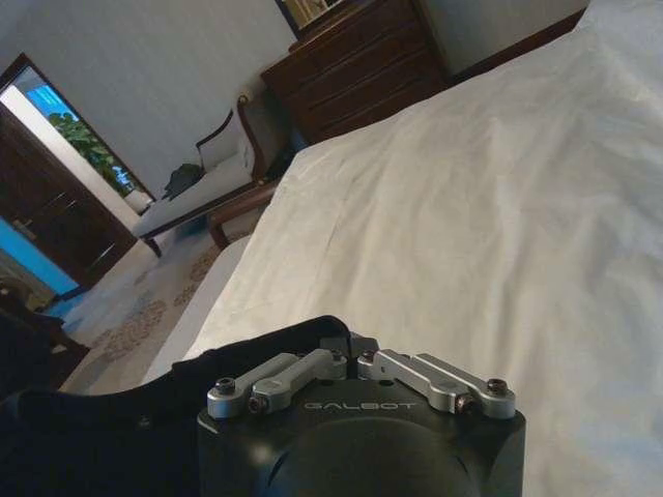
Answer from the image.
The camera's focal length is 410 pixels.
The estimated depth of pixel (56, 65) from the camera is 3.698 m.
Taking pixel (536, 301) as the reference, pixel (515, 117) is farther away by 0.398 m.
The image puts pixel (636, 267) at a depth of 0.488 m.
